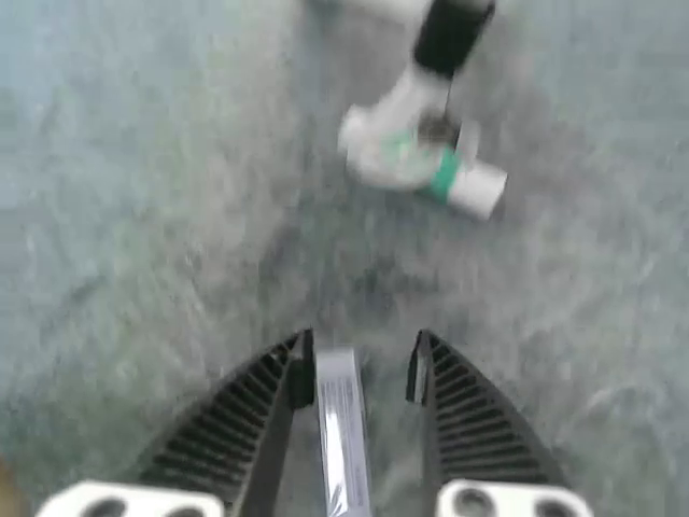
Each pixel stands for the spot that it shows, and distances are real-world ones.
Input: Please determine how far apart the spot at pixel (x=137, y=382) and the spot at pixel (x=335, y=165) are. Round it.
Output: Roughly 14cm.
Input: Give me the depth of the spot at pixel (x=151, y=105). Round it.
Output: Roughly 26cm.
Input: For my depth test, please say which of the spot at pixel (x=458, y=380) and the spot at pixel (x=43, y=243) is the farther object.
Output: The spot at pixel (x=43, y=243).
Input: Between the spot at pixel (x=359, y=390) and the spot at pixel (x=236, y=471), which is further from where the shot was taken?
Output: The spot at pixel (x=359, y=390).
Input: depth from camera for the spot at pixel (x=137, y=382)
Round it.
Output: Roughly 20cm.
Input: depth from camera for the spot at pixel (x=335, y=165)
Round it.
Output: Roughly 26cm.
